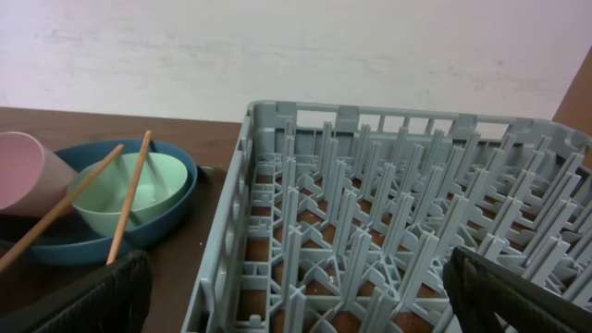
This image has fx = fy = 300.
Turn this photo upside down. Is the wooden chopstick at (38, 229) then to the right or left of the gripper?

right

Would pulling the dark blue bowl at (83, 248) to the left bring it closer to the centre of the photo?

no

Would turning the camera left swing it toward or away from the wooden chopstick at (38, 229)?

toward

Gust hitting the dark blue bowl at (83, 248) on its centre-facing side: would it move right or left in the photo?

left

